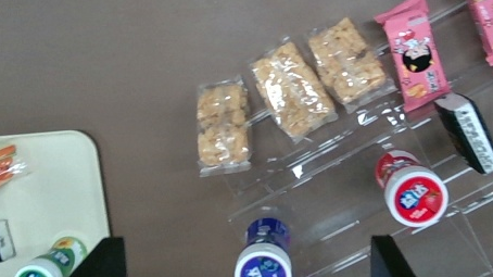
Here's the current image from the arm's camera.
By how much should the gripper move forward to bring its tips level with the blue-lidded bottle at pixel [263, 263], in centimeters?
Looks like 23.0 centimeters.
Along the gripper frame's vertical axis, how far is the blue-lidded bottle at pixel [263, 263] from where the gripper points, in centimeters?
It's 13.8 centimeters down.
